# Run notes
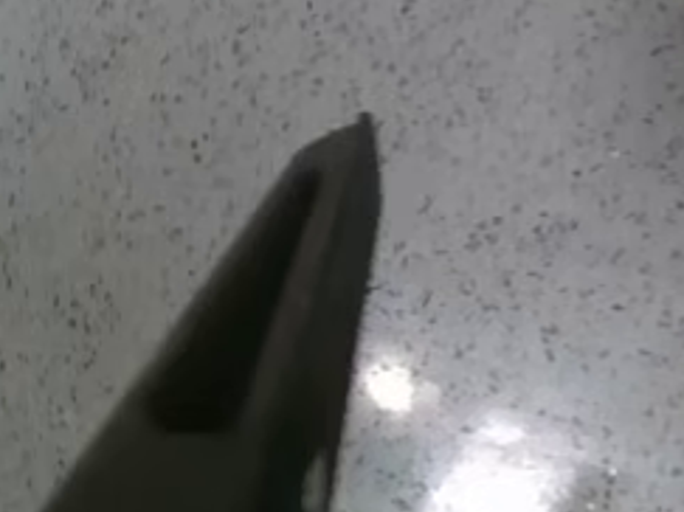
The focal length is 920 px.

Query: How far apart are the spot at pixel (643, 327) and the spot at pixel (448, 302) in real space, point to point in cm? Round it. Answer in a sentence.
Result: The distance separating the spot at pixel (643, 327) and the spot at pixel (448, 302) is roughly 7 cm.
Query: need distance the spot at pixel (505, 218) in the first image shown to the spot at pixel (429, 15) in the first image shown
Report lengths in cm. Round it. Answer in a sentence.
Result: The vector from the spot at pixel (505, 218) in the first image shown to the spot at pixel (429, 15) in the first image shown has a length of 7 cm.
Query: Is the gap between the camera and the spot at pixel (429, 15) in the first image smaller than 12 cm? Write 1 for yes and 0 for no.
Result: 0
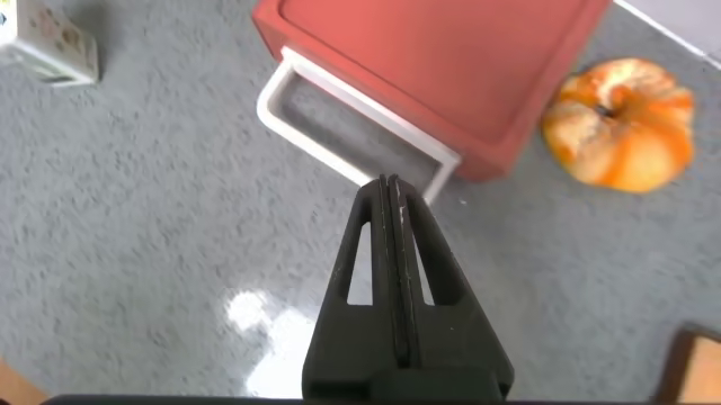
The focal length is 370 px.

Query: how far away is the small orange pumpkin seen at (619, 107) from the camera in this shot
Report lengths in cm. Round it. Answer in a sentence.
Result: The range from the camera to the small orange pumpkin seen at (619, 107) is 29 cm.
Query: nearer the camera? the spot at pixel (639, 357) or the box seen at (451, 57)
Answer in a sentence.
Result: Of the spot at pixel (639, 357) and the box seen at (451, 57), the camera is closer to the box seen at (451, 57).
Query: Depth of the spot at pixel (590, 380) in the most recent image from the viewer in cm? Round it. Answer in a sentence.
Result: The camera depth at the spot at pixel (590, 380) in the most recent image is 30 cm.
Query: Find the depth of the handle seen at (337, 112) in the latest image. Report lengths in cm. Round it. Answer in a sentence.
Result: The handle seen at (337, 112) in the latest image is at a depth of 31 cm.
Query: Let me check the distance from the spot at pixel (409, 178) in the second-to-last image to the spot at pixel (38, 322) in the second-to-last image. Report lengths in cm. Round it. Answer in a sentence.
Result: Measured in 3D, the distance from the spot at pixel (409, 178) in the second-to-last image to the spot at pixel (38, 322) in the second-to-last image is 15 cm.
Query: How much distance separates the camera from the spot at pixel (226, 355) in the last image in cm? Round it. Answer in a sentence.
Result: The spot at pixel (226, 355) in the last image has a depth from the camera of 30 cm.
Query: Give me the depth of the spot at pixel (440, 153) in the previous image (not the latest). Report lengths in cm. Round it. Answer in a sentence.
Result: The spot at pixel (440, 153) in the previous image (not the latest) is at a depth of 31 cm.
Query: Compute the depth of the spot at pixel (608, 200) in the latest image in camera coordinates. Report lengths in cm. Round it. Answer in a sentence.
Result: The camera depth at the spot at pixel (608, 200) in the latest image is 31 cm.
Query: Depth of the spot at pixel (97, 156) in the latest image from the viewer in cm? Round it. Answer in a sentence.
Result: The distance from the camera to the spot at pixel (97, 156) in the latest image is 31 cm.
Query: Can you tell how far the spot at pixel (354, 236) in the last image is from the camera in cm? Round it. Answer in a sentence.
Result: Measured from the camera, the spot at pixel (354, 236) in the last image is 11 cm away.
